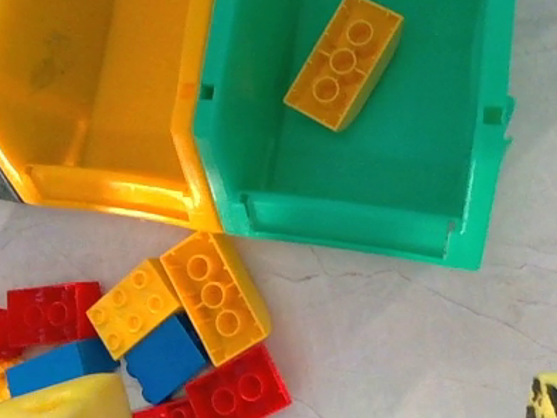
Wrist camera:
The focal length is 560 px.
**How far back from the lens is the green bin @ x=495, y=135?**
192 mm

**What's the depth to point x=223, y=170?**
242 mm

**Let me know the depth of the yellow bin @ x=14, y=21.**
280 mm

**distance from camera to point x=394, y=294?**
275 mm

**How far does point x=489, y=201 lie from the point of view of this shot?**
205 mm

**point x=471, y=305 further than 600 mm from cam
Answer yes or no.**
No

**So which is further, point x=298, y=238 or point x=88, y=309?**
Point x=88, y=309

**Tell me the distance between the camera and point x=279, y=184.**
295 mm

